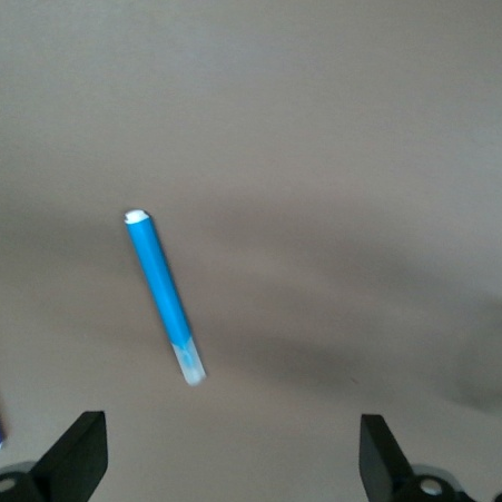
For alignment with the blue marker at pixel x=138, y=224, the direction of travel is left.
The estimated depth of the blue marker at pixel x=138, y=224 from the camera is 11in.
